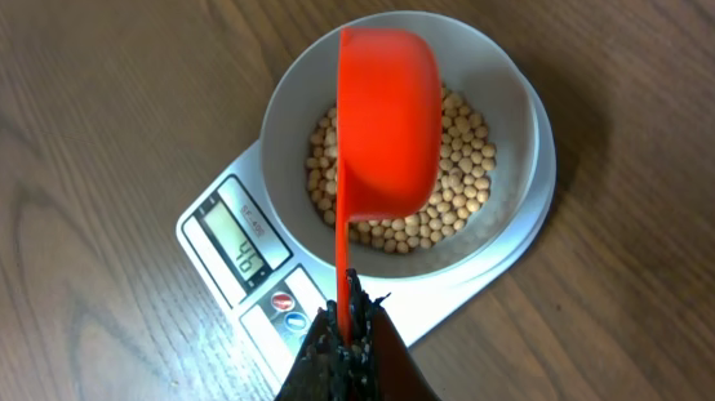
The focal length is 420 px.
> Between the point at x=709, y=245 and the point at x=167, y=29, how far is it? Give it in centimeters. Answer in a sentence.
It's about 37.6 centimetres.
> Between the point at x=533, y=337 and the point at x=261, y=387, how far is it? Give it in centimeters. Answer in a sentence.
It's about 16.5 centimetres.
> Between the point at x=49, y=186 and the point at x=620, y=133, how far is it? Give it in centimeters. Answer in a sentence.
It's about 40.2 centimetres.
> Compared with the point at x=533, y=337, is the point at x=9, y=106 farther from the camera?
yes
> please estimate depth for the point at x=709, y=245
Give it in centimeters. Tell me briefly.
About 22.1 centimetres.
> Between the point at x=167, y=29 and the point at x=261, y=387, which is nearer the lens? Answer in a sentence.
I'd say the point at x=261, y=387.
> Depth estimate for the point at x=49, y=186, please. Give it in centimeters. Tell me briefly.
Depth: 32.2 centimetres.
> Estimate the distance between the camera and the point at x=620, y=133. Give it in centimeters. Answer in a sentence.
The point at x=620, y=133 sits about 23.7 centimetres away.
